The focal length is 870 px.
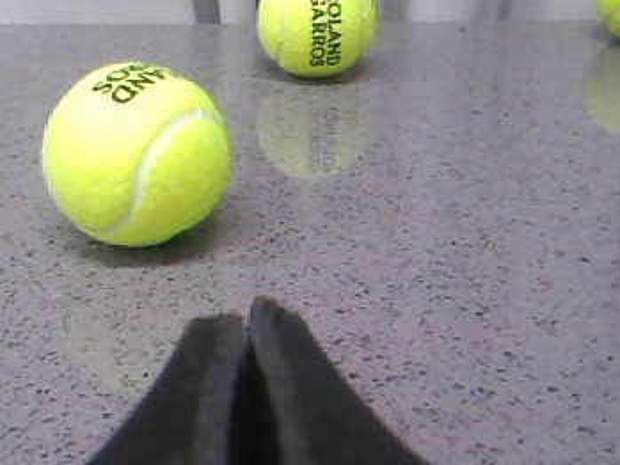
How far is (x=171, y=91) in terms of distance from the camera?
0.294 metres

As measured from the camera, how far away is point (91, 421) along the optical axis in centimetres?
23.5

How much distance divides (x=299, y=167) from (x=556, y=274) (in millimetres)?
128

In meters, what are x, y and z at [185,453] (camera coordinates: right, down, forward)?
(-0.012, 0.020, 0.082)

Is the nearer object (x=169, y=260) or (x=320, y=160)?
(x=169, y=260)

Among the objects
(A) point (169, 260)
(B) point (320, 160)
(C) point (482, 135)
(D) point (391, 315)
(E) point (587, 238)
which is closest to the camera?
(D) point (391, 315)

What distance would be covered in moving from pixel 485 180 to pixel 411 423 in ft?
0.561

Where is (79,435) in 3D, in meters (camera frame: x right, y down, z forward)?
(-0.061, 0.053, 0.230)

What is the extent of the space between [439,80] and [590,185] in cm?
15.2

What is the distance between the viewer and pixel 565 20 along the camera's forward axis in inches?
25.18

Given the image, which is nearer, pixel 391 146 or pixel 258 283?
pixel 258 283

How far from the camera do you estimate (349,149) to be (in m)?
0.414

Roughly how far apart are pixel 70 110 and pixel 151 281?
6.5 cm

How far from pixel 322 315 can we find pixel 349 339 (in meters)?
0.015

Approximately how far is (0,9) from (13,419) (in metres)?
0.456

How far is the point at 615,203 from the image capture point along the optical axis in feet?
1.204

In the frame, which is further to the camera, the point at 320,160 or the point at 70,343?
the point at 320,160

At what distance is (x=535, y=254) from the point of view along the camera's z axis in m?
0.327

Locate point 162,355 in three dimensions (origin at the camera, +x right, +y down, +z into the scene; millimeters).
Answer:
(-44, 37, 262)

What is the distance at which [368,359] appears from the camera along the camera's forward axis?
265 mm

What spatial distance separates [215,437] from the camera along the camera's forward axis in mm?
86

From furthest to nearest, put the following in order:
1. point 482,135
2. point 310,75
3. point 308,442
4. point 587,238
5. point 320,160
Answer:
point 310,75 → point 482,135 → point 320,160 → point 587,238 → point 308,442

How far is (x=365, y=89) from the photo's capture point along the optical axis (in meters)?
0.493
